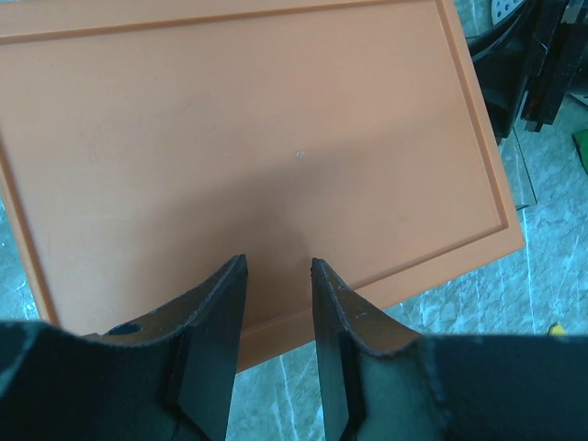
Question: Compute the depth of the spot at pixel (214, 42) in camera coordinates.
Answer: Approx. 156 millimeters

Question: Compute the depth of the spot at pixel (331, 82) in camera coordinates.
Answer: Approx. 173 millimeters

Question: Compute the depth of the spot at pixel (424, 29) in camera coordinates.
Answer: Approx. 194 millimeters

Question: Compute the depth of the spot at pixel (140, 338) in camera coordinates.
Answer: Approx. 65 millimeters

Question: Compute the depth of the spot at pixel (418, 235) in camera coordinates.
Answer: Approx. 182 millimeters

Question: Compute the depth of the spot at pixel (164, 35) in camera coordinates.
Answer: Approx. 150 millimeters

